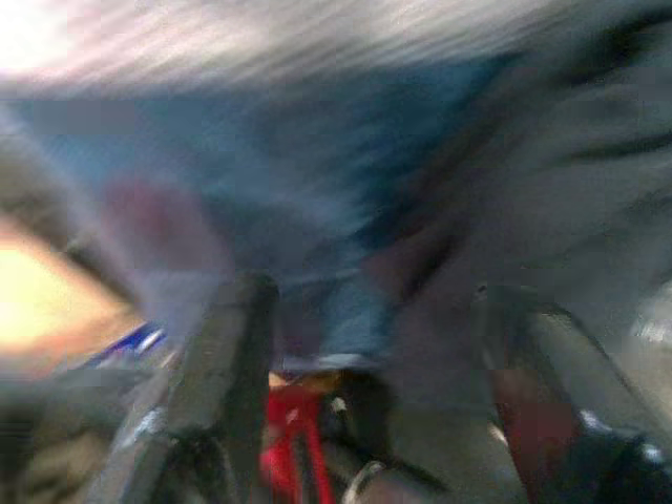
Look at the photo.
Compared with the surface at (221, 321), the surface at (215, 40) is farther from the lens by nine centimetres.
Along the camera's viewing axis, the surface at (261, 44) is sixteen centimetres out.
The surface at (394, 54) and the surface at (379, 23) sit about two centimetres from each other.
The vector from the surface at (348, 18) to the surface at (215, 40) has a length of five centimetres.
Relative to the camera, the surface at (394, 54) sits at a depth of eighteen centimetres.
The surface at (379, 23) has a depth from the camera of seventeen centimetres.
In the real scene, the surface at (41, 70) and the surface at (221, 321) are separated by sixteen centimetres, point to point.
